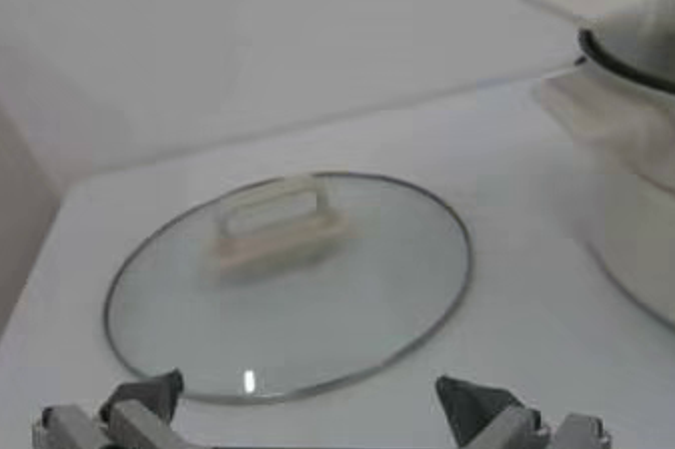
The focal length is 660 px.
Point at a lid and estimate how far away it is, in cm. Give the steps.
Pixel: (299, 277)
Endpoints: (107, 332), (469, 241)
Size in the image = sqrt((469 - 107)**2 + (332 - 241)**2) = 373 px
Real size ~ 27.3 cm
Depth = focal length * real size / size in the image = 660 * 27.3 / 373 = 48.3 cm
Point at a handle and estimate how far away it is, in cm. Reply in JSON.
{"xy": [619, 127], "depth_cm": 31.9}
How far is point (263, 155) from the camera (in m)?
0.69
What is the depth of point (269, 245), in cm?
47.8
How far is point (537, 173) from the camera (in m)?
0.55
